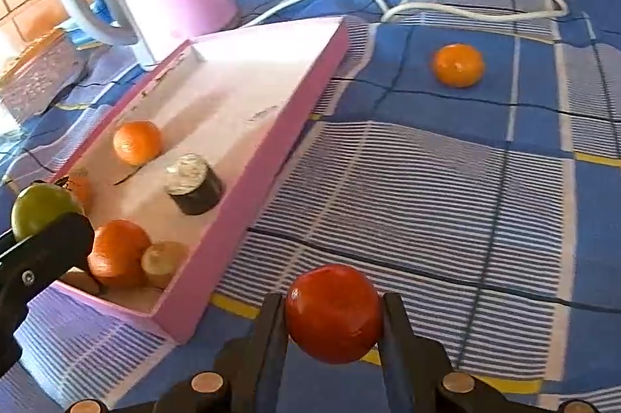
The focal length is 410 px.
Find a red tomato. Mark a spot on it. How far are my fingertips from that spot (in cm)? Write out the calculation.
Where the fingertips would meet: pixel (333, 306), depth ~ 12.9 cm
Red tomato: pixel (334, 312), depth ~ 10.7 cm
Ahead = object depth - fingertip depth = 10.7 - 12.9 = -2.2 cm
Right of the fingertips ~ 0.0 cm
Down from the fingertips ~ -0.5 cm
Distance = sqrt(ahead**2 + right**2 + down**2) = sqrt((-2.2)**2 + 0.0**2 + (-0.5)**2) = 2.3 cm
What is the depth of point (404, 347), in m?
0.094
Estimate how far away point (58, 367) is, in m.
0.181
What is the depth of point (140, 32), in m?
0.404
